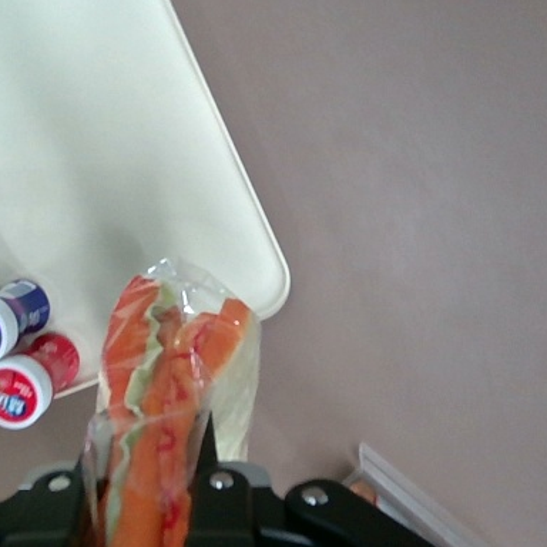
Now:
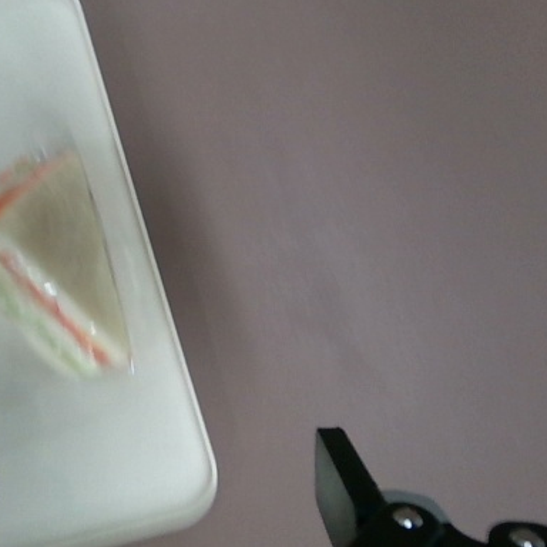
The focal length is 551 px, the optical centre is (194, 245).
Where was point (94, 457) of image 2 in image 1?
[189, 276]
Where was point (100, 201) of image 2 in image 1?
[165, 67]
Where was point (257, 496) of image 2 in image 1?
[325, 292]
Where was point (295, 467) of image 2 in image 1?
[355, 264]
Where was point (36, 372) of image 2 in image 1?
[134, 215]
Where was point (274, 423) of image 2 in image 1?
[332, 230]
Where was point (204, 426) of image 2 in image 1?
[274, 240]
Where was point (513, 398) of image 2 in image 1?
[542, 179]
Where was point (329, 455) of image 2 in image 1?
on the gripper
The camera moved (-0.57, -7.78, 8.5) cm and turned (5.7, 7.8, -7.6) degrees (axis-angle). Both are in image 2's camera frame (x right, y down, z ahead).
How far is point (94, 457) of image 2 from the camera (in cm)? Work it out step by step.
Same point in image 1: (189, 276)
Lens distortion: small
With the camera's turn undone = (189, 276) rotated by (-5.7, -7.8, 7.6) degrees = (105, 326)
Disparity in y = 326 - 457 = -131 px
Pixels from centre = 326 - 245 = 81 px
Depth = (focal length × move down - pixels from centre × move ahead) / disparity = (551 × (-7.78) - 81 × 8.5) / (-131) = (-4286.78 - 688.5) / (-131) = -4975.28 / (-131) = 38.0 cm
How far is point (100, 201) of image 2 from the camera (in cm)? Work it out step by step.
Same point in image 1: (165, 67)
Lens distortion: small
With the camera's turn undone = (165, 67) rotated by (-5.7, -7.8, 7.6) degrees = (111, 117)
Disparity in y = 117 - 201 = -84 px
Pixels from centre = 117 - 245 = -128 px
Depth = (focal length × move down - pixels from centre × move ahead) / disparity = (551 × (-7.78) - (-128) × 8.5) / (-84) = (-4286.78 - (-1088)) / (-84) = -3198.78 / (-84) = 38.1 cm
